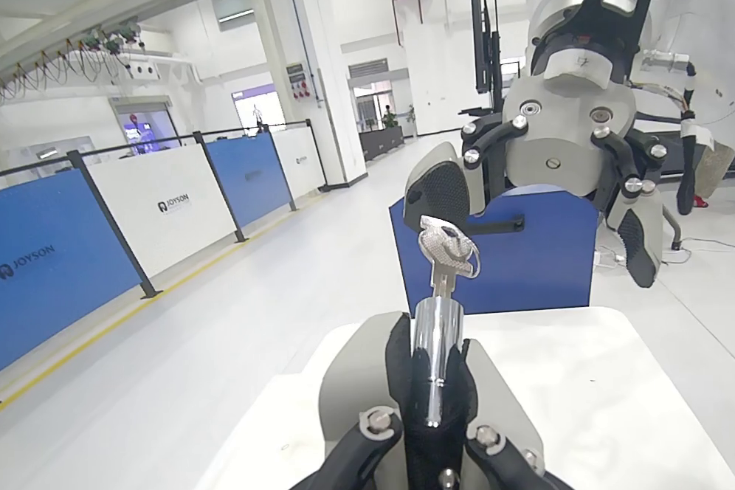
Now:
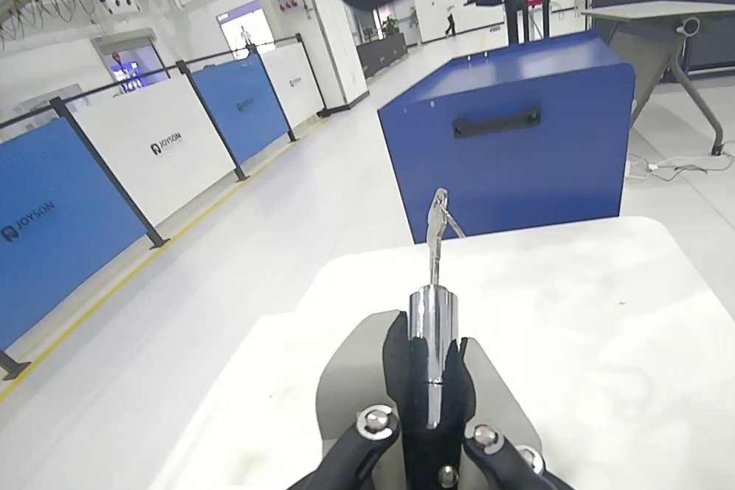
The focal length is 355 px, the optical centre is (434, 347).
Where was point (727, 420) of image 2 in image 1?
[678, 483]
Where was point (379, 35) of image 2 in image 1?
[380, 126]
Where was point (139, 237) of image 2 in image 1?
[132, 286]
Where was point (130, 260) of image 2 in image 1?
[119, 308]
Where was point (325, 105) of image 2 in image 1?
[326, 181]
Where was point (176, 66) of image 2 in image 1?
[191, 136]
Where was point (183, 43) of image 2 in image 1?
[197, 112]
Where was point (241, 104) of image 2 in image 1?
[249, 174]
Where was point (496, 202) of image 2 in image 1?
[485, 288]
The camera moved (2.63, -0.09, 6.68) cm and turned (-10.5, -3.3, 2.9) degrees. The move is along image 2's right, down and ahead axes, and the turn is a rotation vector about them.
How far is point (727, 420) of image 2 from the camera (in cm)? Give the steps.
Match in image 1: (678, 483)
Lens distortion: too large to triangulate
Depth ≈ 29.9 cm
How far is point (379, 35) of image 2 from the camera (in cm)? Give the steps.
Match in image 1: (380, 126)
Lens distortion: too large to triangulate
Depth ≈ 592.1 cm
